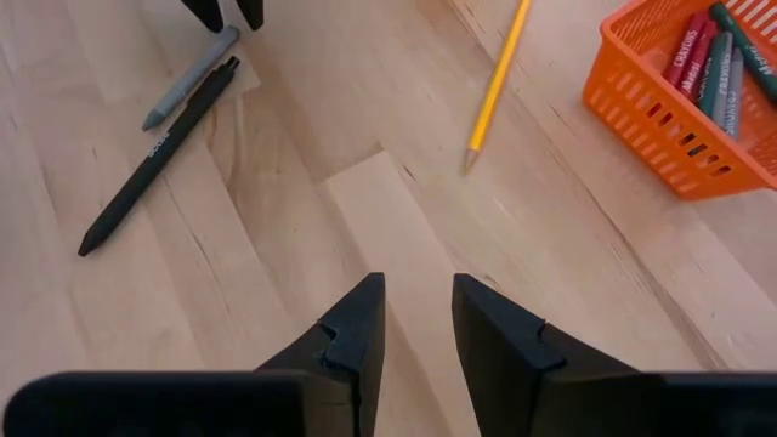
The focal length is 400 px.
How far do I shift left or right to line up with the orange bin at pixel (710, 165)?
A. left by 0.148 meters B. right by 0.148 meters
B.

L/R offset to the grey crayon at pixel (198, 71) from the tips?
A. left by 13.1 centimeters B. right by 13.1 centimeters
A.

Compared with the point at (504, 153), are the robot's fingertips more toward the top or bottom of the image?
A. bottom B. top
A.

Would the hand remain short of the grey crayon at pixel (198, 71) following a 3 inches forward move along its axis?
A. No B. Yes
B.

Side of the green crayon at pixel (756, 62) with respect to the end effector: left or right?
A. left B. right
B.

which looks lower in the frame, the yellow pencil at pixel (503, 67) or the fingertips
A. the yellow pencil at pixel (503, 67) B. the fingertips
B.

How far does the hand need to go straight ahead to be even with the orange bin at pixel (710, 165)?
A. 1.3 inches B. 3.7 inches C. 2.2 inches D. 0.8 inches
B.

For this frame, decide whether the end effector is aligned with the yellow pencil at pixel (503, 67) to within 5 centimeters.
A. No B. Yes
A.

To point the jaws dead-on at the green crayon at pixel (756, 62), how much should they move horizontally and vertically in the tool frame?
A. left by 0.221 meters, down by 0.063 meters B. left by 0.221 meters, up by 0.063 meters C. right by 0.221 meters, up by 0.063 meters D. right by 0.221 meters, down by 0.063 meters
C.

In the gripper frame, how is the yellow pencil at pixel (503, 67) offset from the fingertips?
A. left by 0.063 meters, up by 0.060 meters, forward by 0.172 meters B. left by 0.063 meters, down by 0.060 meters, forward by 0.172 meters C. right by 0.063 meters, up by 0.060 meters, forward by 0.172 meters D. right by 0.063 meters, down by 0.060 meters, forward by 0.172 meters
C.

